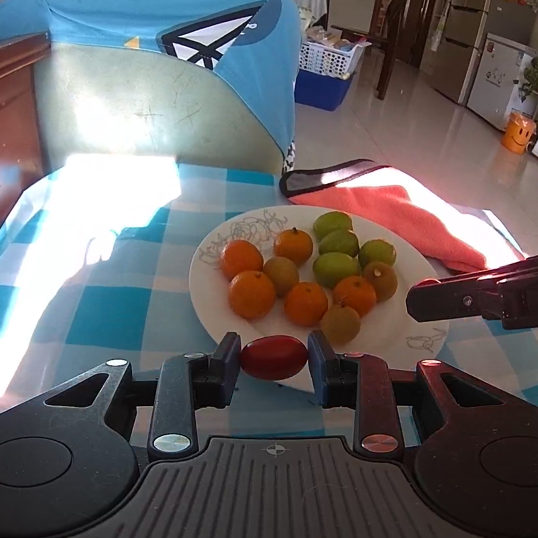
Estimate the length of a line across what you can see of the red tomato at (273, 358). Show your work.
Actual size ≈ 1.9 cm
Endpoints: (271, 335), (276, 380)
Size in the image = √((276 - 271)² + (380 - 335)²) = 45 px
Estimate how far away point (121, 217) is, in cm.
32.0
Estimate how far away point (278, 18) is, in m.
0.314
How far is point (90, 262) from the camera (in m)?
0.268
